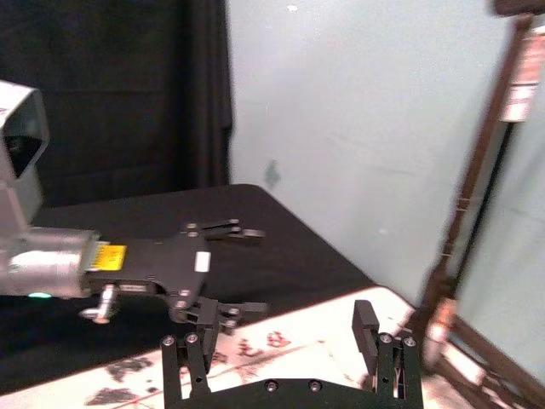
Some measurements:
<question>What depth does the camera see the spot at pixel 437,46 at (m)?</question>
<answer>about 0.365 m</answer>
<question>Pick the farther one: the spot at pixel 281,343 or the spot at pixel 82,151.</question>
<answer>the spot at pixel 82,151</answer>
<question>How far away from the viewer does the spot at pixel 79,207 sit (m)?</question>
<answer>about 0.634 m</answer>
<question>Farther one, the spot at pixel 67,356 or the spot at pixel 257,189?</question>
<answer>the spot at pixel 257,189</answer>
